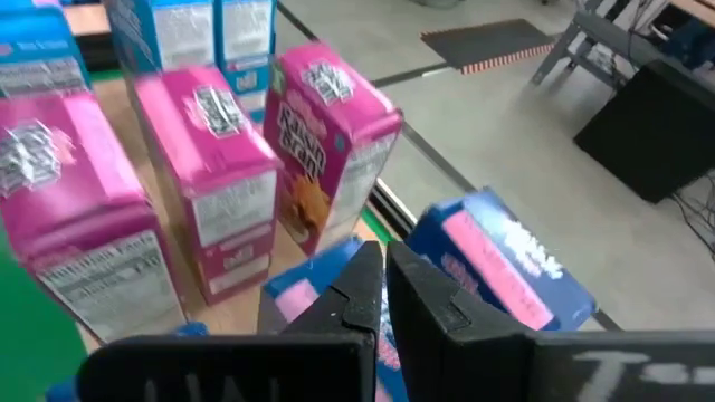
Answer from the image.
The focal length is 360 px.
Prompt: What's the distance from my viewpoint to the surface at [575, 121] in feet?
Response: 8.0ft

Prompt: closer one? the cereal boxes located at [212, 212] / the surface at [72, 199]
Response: The surface at [72, 199]

